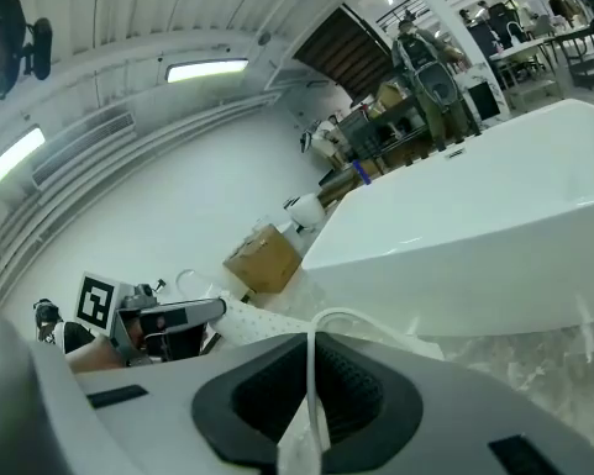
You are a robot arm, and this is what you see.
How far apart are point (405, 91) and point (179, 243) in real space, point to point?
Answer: About 4.043 meters, straight-line.
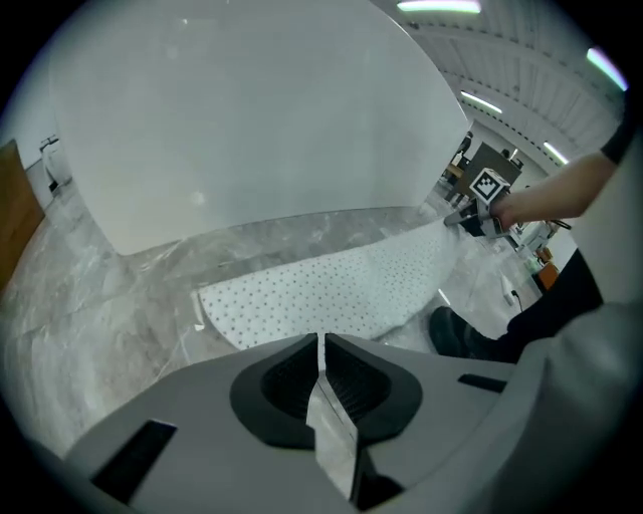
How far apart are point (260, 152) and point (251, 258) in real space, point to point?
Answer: About 0.228 meters, straight-line.
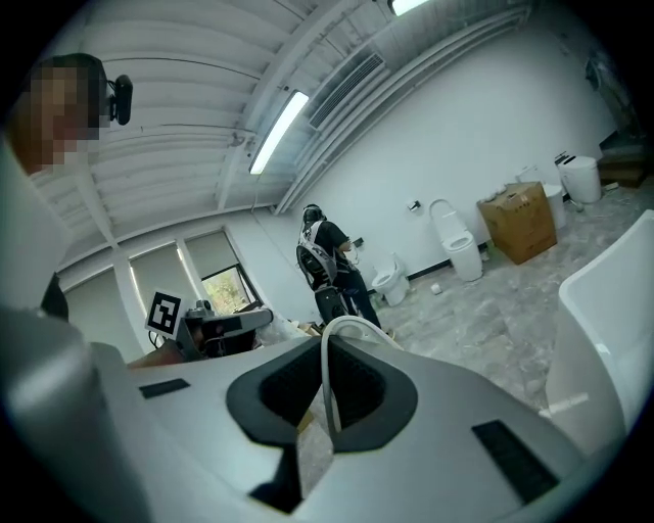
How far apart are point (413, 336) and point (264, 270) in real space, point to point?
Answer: About 2.646 meters, straight-line.
